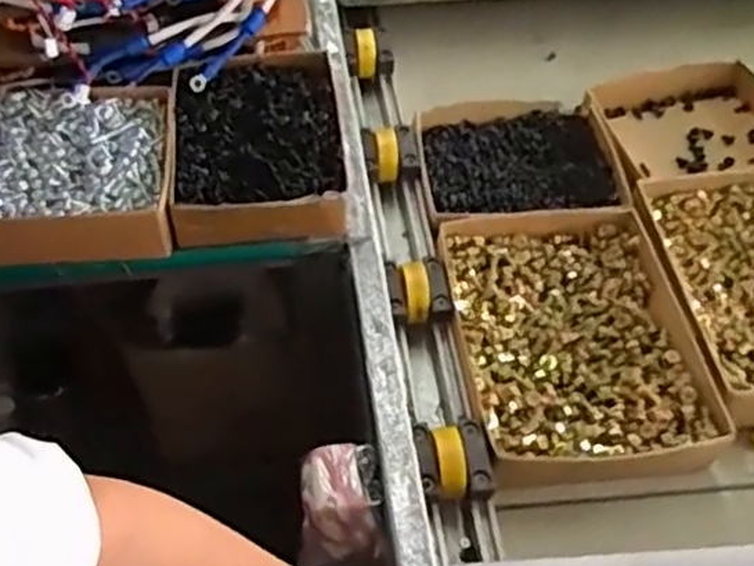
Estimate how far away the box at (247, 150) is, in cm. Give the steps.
Opposite edges: (258, 58), (258, 242)
Actual span ≈ 14.8 cm
Span in the image = 242 - 58 = 184 px
Focal length ≈ 830 px
Distance from the camera = focal length * actual span / span in the image = 830 * 14.8 / 184 = 66.8 cm
